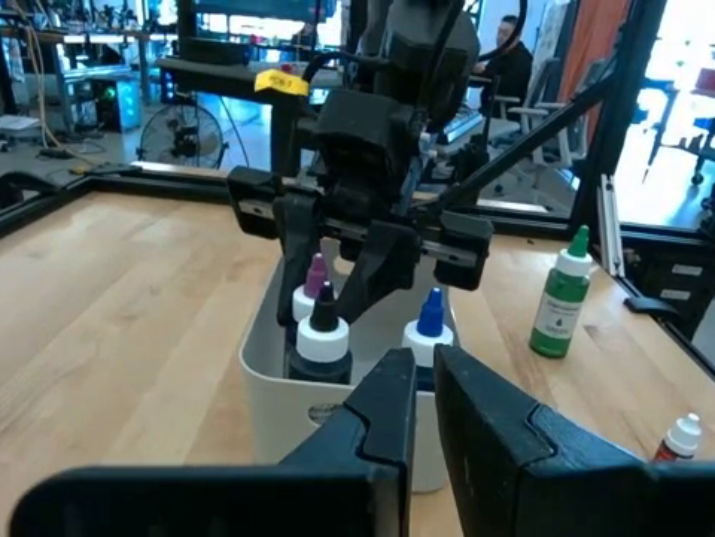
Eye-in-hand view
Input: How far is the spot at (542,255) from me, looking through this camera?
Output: 0.664 m
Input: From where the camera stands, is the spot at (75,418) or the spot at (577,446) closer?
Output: the spot at (577,446)
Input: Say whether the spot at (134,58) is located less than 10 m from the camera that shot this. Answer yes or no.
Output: yes
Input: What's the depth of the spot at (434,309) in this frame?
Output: 0.255 m
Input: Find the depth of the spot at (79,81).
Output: 3.899 m
